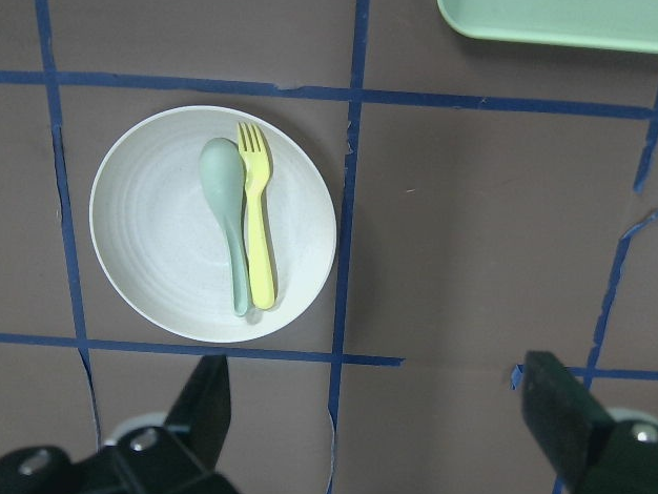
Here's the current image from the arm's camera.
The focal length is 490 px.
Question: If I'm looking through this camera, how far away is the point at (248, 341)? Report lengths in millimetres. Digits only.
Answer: 462

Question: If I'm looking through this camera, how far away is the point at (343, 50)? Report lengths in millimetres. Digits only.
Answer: 373

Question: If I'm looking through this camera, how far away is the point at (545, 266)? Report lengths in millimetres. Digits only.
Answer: 425

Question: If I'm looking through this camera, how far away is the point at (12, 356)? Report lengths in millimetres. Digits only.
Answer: 470

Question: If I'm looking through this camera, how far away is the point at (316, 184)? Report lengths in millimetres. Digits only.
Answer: 394

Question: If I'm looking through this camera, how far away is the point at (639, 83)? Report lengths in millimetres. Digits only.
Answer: 374

